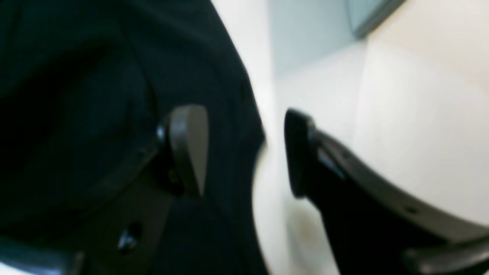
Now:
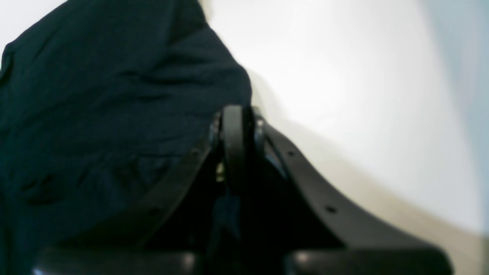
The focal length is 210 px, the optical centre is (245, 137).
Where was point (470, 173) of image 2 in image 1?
[269, 35]
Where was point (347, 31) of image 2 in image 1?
out of view
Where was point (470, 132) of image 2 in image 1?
[272, 24]
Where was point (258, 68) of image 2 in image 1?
out of view
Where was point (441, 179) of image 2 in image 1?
[260, 34]
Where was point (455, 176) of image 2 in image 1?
[264, 34]
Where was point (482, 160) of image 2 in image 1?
[273, 32]
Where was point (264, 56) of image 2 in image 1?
out of view
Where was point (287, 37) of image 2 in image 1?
out of view
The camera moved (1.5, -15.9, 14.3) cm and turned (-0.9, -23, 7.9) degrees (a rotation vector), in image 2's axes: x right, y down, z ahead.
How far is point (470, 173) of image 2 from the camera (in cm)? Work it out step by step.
In image 1: (269, 35)
Lens distortion: small
With the camera's turn undone = (269, 35) rotated by (0.9, 23, -7.9) degrees = (346, 9)
Parallax in y = 9 − 173 = -164 px
Pixels from centre = 9 − 137 = -128 px
Depth = (focal length × move down − pixels from centre × move ahead) ÷ parallax = (210 × (-15.9) − (-128) × 14.3) ÷ (-164) = (-3339 − (-1830.4)) ÷ (-164) = -1508.6 ÷ (-164) = 9.2 cm
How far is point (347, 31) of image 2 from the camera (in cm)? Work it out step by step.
In image 1: out of view, so can't triangulate
Depth ≈ 12.0 cm
